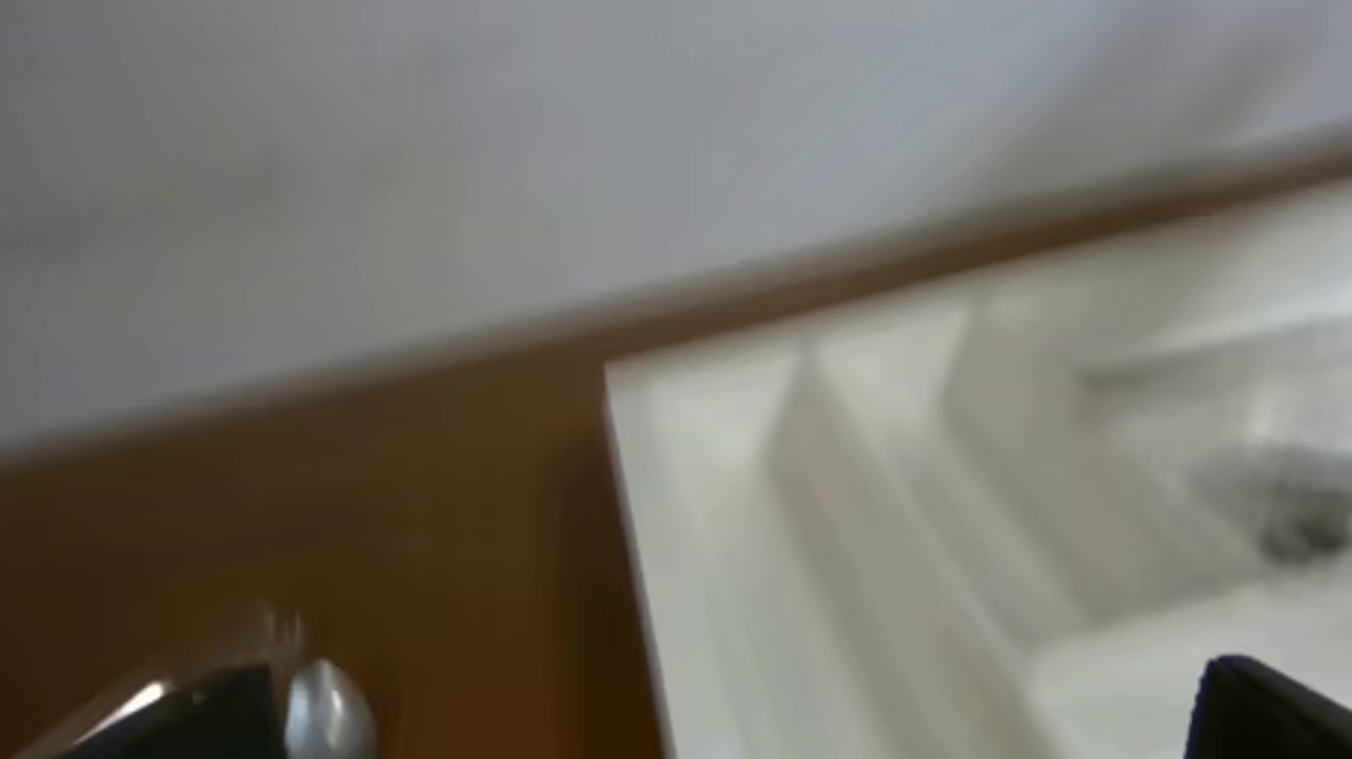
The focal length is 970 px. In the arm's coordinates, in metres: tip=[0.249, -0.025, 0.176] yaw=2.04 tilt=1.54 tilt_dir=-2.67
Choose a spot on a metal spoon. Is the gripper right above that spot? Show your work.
Metal spoon: at (327, 721)
Spot straight below the gripper: below the image
Gap right in the image ≈ -0.163 m
Gap up in the image ≈ 0.160 m
Image right, in the arm's axes = (cos(yaw), sin(yaw)) = (cos(2.04), sin(2.04)) = (-0.452, 0.892)
Image up, in the arm's axes = (-sin(yaw), cos(yaw)) = (-0.892, -0.452)
Move = gap right * image right + gap up * image up = -0.163 * (-0.452, 0.892) + 0.160 * (-0.892, -0.452) = (-0.069, -0.218) m
New position = tip + move = (0.249, -0.025) + (-0.069, -0.218) = (0.180, -0.243) m
Length of the move = sqrt((-0.069)^2 + (-0.218)^2) = 0.229 m
Lined up (within 0.02 m)? 0.229 >= 0.02, so no
